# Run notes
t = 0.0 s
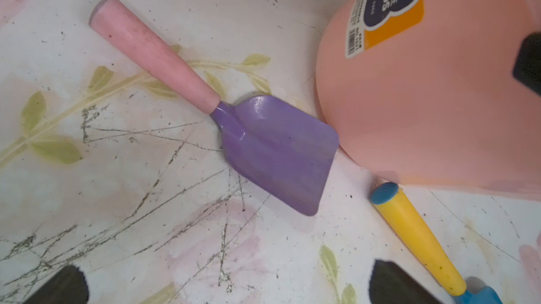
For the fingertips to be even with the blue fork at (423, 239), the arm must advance 4 inches.
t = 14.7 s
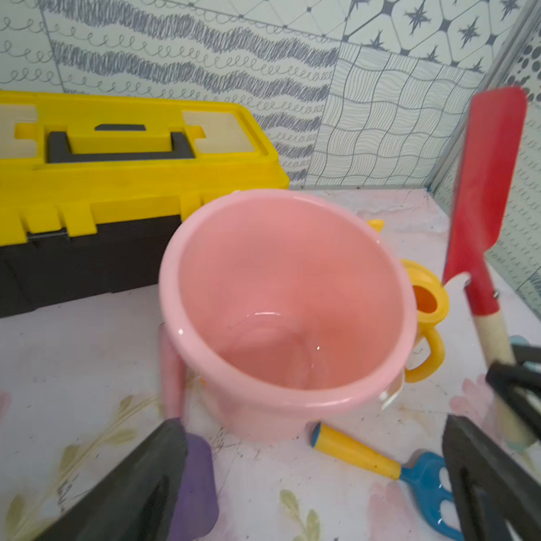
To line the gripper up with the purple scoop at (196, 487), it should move 4 inches left and 9 inches down.
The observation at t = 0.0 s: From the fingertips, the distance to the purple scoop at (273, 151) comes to 6 inches.
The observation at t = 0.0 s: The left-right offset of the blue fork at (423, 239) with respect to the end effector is 6 inches right.
